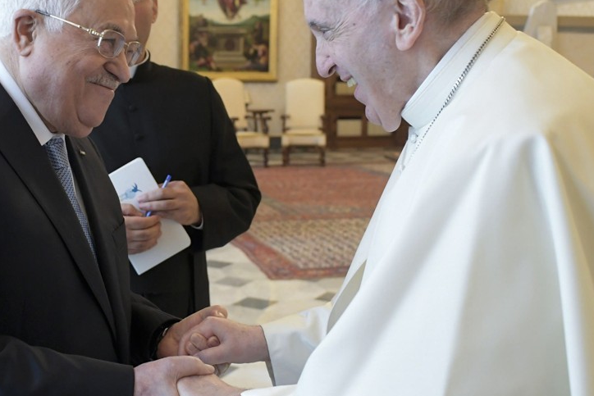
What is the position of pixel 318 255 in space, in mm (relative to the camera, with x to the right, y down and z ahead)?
(201, 542, 7524)

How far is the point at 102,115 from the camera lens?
68.7 inches

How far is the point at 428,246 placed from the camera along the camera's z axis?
135cm

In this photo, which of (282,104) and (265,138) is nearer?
(265,138)

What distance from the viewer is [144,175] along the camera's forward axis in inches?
101

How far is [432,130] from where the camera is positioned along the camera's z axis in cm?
154

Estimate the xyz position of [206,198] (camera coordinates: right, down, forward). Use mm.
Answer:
(-321, 0, 2776)

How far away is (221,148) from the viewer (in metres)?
2.98

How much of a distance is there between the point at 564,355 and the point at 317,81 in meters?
14.0

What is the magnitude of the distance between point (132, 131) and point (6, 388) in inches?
60.8

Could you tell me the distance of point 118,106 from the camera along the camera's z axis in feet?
9.29

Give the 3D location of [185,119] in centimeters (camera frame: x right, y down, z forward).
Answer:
(-41, -29, 287)

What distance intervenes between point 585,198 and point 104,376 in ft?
3.09

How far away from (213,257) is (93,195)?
231 inches

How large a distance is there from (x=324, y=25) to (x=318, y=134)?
1276 centimetres

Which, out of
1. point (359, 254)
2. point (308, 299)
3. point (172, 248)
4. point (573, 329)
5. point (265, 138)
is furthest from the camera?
point (265, 138)

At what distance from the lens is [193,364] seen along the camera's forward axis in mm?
1662

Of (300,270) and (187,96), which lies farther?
(300,270)

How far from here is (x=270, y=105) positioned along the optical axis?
1624 cm

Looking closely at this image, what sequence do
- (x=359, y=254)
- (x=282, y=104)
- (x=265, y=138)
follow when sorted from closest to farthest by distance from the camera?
(x=359, y=254)
(x=265, y=138)
(x=282, y=104)

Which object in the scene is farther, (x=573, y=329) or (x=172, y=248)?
(x=172, y=248)

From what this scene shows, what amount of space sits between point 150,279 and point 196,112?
0.65 meters

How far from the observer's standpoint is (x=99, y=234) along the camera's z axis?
5.71ft
